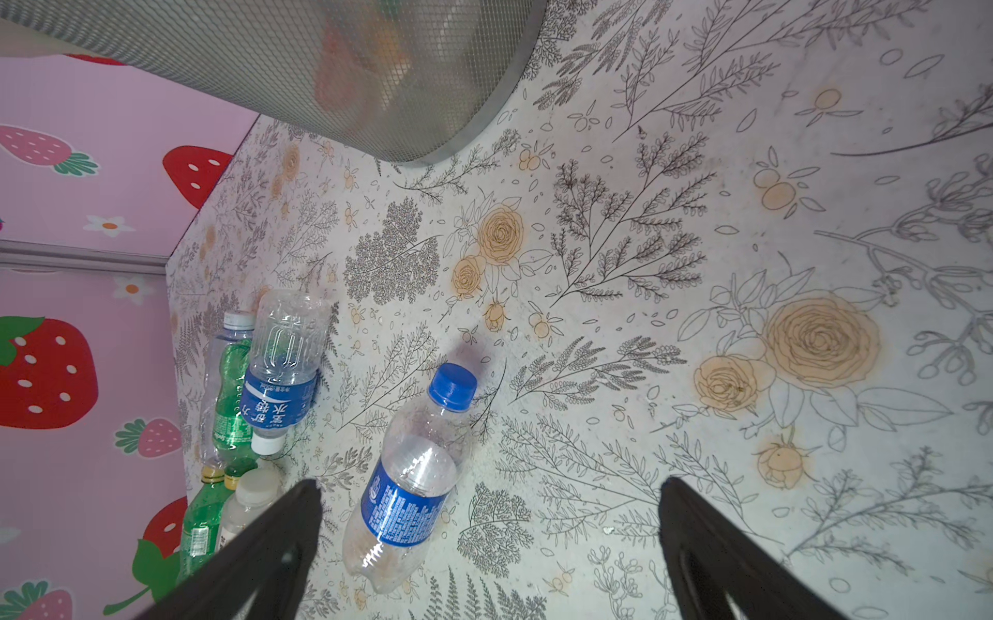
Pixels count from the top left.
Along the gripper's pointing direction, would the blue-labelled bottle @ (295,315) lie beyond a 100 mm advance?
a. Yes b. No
a
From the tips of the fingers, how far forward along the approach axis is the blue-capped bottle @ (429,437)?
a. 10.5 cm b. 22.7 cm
a
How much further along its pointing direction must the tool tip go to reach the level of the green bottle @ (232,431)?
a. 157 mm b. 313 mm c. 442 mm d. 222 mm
d
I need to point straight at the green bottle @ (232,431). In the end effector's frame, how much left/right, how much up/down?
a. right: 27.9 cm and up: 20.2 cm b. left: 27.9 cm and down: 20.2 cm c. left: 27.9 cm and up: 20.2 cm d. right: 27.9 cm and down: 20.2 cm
b
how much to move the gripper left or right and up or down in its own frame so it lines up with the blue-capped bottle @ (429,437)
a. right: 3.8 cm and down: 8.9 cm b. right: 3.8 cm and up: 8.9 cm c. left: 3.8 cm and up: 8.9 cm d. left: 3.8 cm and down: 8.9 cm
d
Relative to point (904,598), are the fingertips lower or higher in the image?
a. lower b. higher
b
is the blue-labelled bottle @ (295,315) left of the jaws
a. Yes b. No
a
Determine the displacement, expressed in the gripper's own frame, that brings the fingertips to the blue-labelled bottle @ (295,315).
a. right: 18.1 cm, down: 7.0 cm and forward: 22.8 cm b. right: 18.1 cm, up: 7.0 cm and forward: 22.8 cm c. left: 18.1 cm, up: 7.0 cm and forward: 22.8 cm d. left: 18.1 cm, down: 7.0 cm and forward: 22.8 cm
d
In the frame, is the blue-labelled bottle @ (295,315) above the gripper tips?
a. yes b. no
a
